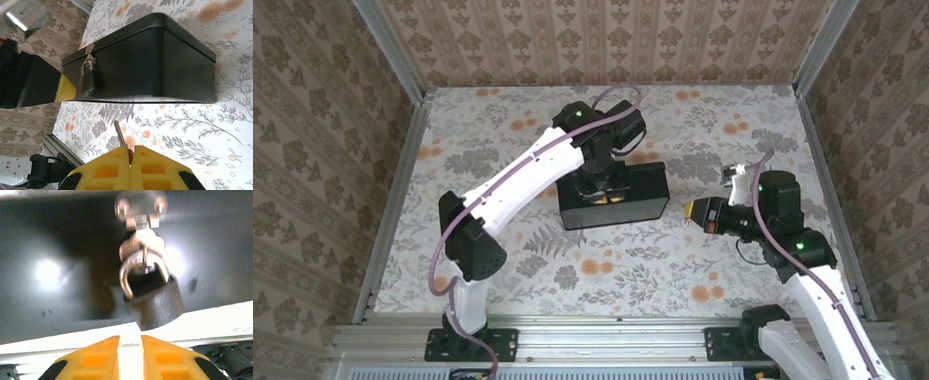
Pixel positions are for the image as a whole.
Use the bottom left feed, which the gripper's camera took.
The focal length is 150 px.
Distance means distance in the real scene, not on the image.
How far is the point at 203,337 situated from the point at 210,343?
3.7 centimetres

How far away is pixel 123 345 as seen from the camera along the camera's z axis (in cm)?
34.6

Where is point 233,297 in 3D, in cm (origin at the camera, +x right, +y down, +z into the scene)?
(23.6, 2.8, 34.2)

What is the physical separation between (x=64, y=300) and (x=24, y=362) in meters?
0.173

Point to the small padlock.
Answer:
[154,299]

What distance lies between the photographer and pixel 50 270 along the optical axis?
0.833 feet

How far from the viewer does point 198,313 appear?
1.126 feet

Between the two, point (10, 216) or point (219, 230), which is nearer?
point (10, 216)

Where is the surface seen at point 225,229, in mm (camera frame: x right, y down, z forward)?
(176, -100, 275)

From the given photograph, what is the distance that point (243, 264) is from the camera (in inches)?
12.23

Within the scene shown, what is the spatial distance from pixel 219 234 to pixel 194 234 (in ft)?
0.162

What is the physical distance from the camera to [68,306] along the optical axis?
0.947ft

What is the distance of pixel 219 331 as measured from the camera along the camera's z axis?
377 mm

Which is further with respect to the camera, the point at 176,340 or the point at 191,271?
the point at 176,340

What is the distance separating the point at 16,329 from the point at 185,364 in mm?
333

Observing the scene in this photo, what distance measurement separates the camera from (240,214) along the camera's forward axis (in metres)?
0.268

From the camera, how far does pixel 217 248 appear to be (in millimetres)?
288

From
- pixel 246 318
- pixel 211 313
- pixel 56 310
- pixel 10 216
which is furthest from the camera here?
pixel 246 318
